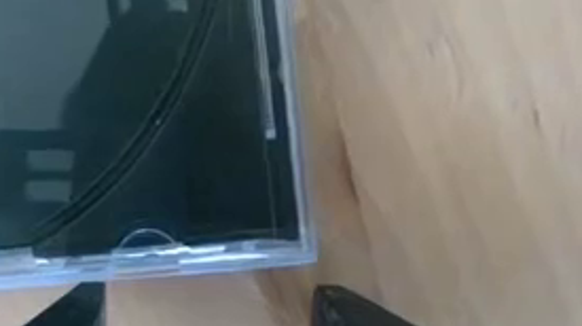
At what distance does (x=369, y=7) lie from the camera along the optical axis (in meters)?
0.103

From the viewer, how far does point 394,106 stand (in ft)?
0.346

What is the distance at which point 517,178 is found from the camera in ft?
0.353

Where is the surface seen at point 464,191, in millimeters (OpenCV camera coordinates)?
(25, 4, 108)

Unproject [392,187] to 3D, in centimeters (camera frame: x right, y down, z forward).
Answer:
(1.4, 0.4, 10.7)

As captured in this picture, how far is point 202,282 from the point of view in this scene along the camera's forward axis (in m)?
0.109

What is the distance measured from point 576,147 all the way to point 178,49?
0.190 feet

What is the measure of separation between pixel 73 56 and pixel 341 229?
1.89 inches

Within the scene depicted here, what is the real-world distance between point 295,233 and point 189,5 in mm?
37

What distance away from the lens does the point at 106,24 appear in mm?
99

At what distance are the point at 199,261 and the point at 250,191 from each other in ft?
0.044

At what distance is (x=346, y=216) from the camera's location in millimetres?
107

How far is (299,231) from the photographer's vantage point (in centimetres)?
10.6

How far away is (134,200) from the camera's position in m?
0.103

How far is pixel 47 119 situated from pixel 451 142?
2.36 inches

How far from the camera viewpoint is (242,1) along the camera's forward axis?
10.0cm

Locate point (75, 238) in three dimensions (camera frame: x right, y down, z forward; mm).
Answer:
(-34, 12, 104)

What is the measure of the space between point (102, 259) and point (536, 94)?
0.067 metres
